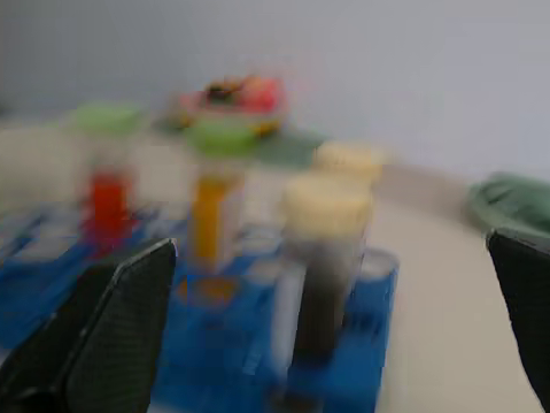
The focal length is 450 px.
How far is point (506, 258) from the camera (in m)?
0.093
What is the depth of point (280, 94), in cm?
81.1
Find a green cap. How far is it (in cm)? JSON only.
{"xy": [214, 138], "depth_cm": 21.8}
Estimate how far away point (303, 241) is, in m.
0.155
